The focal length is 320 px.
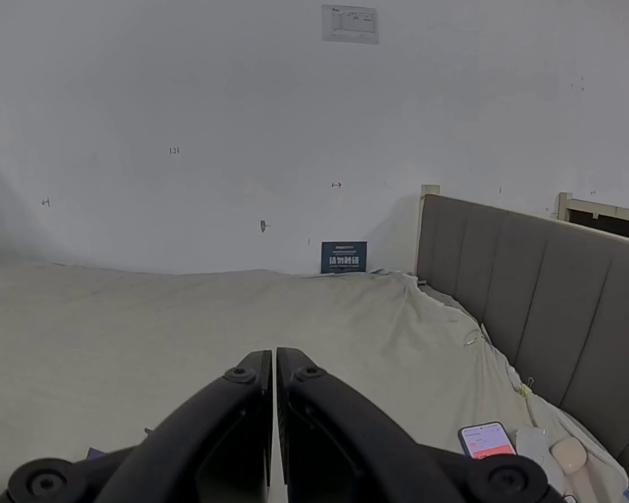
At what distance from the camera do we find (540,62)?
3.638 ft

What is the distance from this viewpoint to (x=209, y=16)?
0.951 metres

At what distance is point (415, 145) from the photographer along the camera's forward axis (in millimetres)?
1166

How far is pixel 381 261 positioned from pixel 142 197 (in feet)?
3.203

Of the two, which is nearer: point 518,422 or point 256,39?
point 518,422

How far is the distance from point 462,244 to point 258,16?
1069 mm

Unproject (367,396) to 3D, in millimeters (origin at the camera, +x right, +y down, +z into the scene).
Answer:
(97, 256, 532)

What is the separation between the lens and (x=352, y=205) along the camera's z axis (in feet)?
3.940

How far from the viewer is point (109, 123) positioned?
101.5cm

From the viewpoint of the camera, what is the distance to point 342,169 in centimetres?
116.3

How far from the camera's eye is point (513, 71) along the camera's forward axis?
1.116m

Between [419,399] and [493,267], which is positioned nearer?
[419,399]

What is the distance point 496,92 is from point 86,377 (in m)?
1.668

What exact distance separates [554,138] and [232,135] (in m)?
1.476

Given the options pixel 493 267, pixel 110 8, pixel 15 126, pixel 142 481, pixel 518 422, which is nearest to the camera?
pixel 142 481

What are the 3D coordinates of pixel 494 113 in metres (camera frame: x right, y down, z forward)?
(0.790, -0.563, 1.160)

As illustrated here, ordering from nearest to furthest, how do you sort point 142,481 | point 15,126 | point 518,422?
point 142,481
point 518,422
point 15,126

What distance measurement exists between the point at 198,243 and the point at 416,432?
3.283 ft

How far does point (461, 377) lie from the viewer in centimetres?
55.0

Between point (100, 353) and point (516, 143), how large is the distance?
164.8 cm

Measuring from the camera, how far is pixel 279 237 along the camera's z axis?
1.202m

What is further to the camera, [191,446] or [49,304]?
[49,304]

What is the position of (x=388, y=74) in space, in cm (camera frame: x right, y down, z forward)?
(29.8, -66.7, 108.5)
